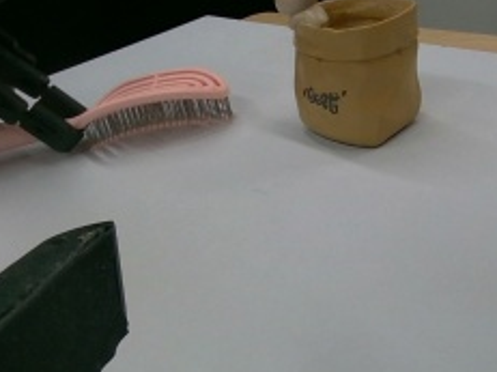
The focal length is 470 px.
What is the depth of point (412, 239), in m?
0.224
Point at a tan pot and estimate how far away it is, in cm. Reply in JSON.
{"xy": [356, 54], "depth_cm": 26.5}
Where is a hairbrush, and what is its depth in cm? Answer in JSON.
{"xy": [166, 99], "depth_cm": 35.9}
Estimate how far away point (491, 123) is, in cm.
30.1
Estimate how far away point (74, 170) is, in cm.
34.8
